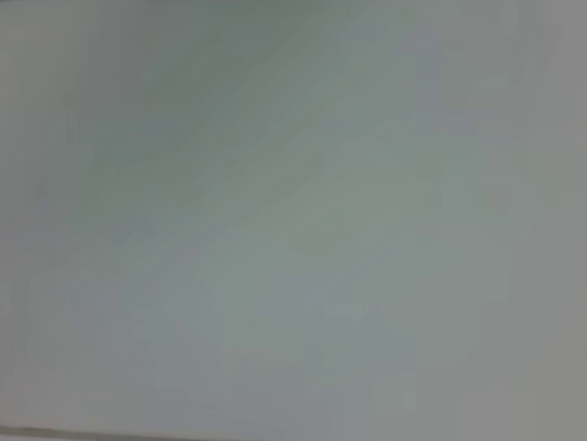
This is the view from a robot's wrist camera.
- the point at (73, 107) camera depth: 66.9cm
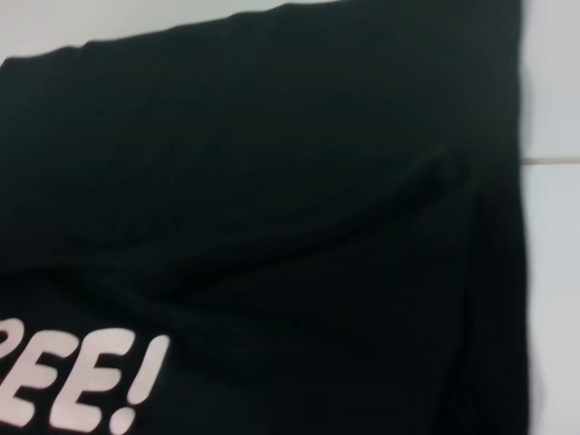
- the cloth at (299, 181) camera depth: 34.1cm
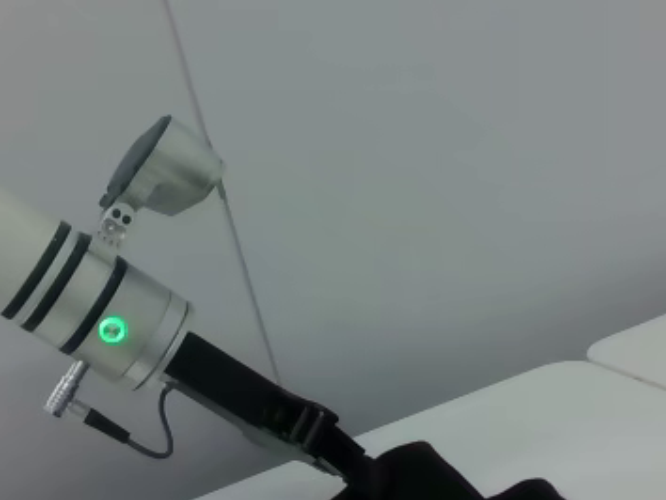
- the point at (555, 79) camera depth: 89.2cm
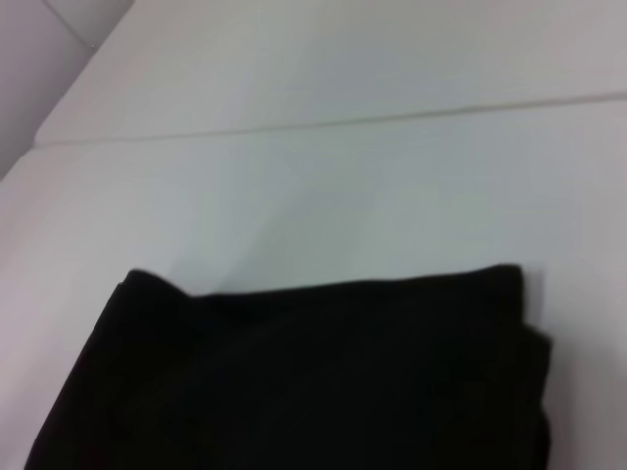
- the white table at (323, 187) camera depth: 39.9cm
